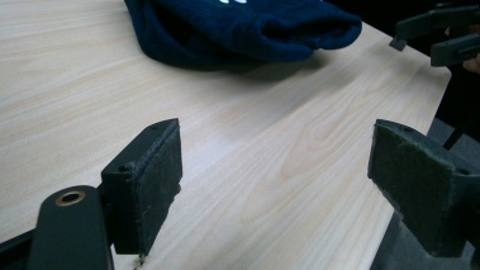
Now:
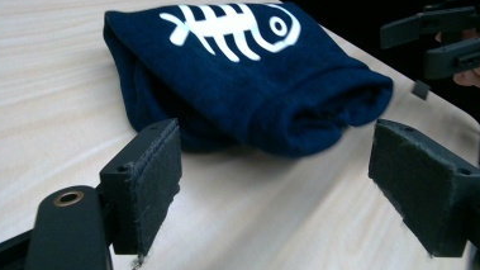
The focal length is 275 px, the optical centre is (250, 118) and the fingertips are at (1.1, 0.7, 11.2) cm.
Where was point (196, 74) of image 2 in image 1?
[192, 1]
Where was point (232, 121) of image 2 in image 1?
[219, 30]
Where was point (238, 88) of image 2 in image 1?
[226, 11]
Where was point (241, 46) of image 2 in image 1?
out of view
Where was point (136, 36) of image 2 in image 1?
out of view
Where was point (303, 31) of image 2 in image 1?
out of view
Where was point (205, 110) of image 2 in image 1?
[199, 24]
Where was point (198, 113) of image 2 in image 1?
[193, 28]
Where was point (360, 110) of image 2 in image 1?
[329, 38]
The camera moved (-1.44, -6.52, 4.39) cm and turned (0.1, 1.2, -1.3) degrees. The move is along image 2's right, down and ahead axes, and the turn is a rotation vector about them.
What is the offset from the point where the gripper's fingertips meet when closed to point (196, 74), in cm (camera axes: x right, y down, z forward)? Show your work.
In image 1: (192, 1)
Lens distortion: small
With the camera's turn undone = (192, 1) rotated by (-0.1, -1.2, 1.3) degrees = (189, 0)
Shift in y = 0 - 74 = -74 px
Pixels from centre = 0 - 118 = -118 px
Depth = (focal length · move down - pixels from centre · move ahead) / shift = (275 · (-6.52) - (-118) · 4.39) / (-74) = (-1793 - (-518.02)) / (-74) = -1274.98 / (-74) = 17.2 cm
Right of the camera = (x - centre x) · depth / focal length = (196 - 250) · 17.2 / 275 = -3.4 cm
Down from the camera = (y - centre y) · depth / focal length = (74 - 118) · 17.2 / 275 = -2.8 cm
Offset = (right, down, depth) - fingertips = (-3.4, -2.8, 17.2) - (1.1, 0.7, 11.2) = (-4.5, -3.5, 6.0) cm
Between the fingers? no
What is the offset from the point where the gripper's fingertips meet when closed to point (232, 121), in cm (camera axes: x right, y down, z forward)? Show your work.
In image 1: (219, 30)
Lens distortion: small
With the camera's turn undone = (219, 30) rotated by (-0.1, -1.2, 1.3) degrees = (215, 30)
Shift in y = 30 - 121 = -91 px
Pixels from centre = 30 - 118 = -88 px
Depth = (focal length · move down - pixels from centre · move ahead) / shift = (275 · (-6.52) - (-88) · 4.39) / (-91) = (-1793 - (-386.32)) / (-91) = -1406.68 / (-91) = 15.5 cm
Right of the camera = (x - centre x) · depth / focal length = (232 - 250) · 15.5 / 275 = -1.0 cm
Down from the camera = (y - centre y) · depth / focal length = (121 - 118) · 15.5 / 275 = 0.2 cm
Offset = (right, down, depth) - fingertips = (-1.0, 0.2, 15.5) - (1.1, 0.7, 11.2) = (-2.1, -0.5, 4.3) cm
Between the fingers? no
